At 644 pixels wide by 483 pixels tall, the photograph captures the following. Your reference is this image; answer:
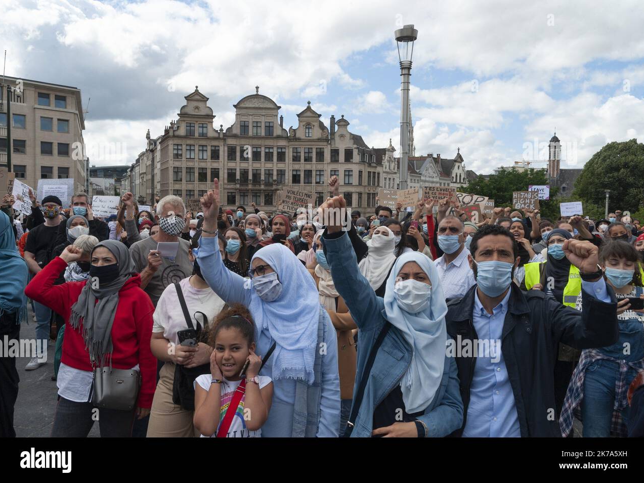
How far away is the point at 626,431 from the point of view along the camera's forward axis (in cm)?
360

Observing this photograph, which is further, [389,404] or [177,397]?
[177,397]

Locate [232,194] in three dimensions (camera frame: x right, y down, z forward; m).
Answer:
(-11.33, -5.96, 60.95)

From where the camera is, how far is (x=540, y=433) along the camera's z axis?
2.57m

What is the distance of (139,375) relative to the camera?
3644 millimetres

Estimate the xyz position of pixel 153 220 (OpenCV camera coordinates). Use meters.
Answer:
(-3.41, -0.42, 9.73)

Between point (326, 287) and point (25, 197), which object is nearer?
point (326, 287)

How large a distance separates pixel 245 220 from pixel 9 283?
5.32m

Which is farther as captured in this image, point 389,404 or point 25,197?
point 25,197

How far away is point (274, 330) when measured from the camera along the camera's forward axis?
2.99 meters

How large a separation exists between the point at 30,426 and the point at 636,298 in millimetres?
5626

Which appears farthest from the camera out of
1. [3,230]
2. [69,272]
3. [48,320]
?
[48,320]

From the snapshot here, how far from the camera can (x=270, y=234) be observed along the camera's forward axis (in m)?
9.15

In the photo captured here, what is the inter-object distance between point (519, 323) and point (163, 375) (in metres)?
2.39

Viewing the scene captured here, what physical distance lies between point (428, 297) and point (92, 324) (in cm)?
243

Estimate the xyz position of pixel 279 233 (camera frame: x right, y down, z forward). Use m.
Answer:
(-0.68, -0.13, 7.74)

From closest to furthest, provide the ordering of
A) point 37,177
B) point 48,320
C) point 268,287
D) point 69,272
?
point 268,287 < point 69,272 < point 48,320 < point 37,177

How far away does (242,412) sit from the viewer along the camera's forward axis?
2.79 m

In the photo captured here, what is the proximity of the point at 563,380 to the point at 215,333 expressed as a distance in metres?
3.11

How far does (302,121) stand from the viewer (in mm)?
61166

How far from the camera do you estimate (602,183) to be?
2141 inches

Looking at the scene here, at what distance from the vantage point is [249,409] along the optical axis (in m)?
2.70

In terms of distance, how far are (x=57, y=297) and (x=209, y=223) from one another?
1.54 m
